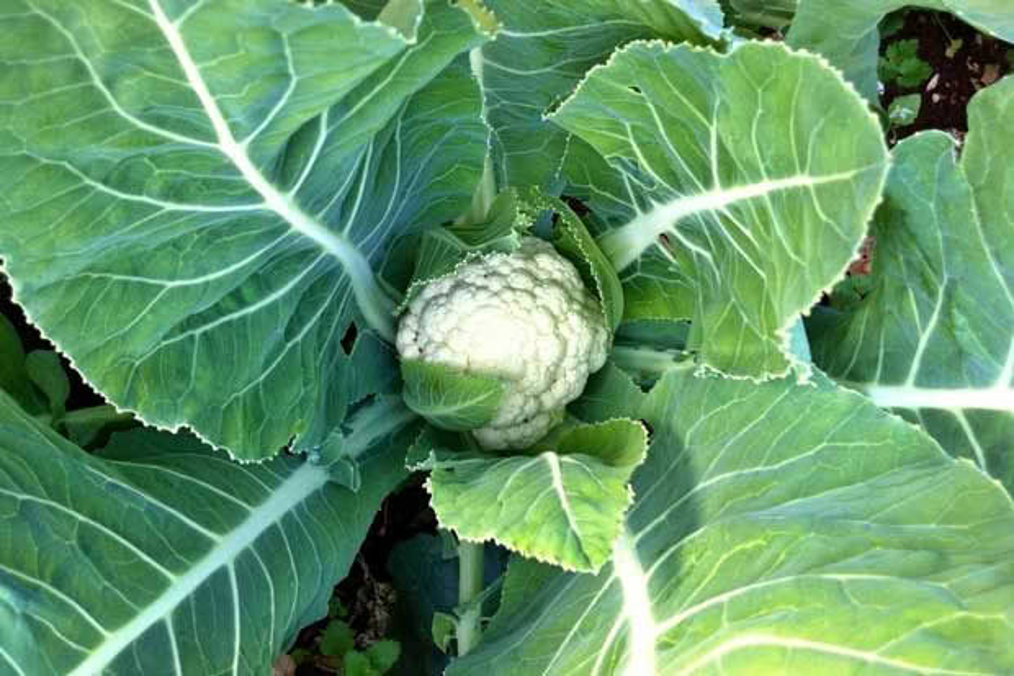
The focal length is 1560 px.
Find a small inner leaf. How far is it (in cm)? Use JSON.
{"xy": [450, 395], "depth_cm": 98.9}
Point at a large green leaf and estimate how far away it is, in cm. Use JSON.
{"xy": [728, 187], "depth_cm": 92.6}
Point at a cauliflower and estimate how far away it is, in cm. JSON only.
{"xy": [512, 336], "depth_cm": 102.6}
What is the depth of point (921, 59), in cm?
144.4
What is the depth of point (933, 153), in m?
0.939
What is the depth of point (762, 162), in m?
0.877
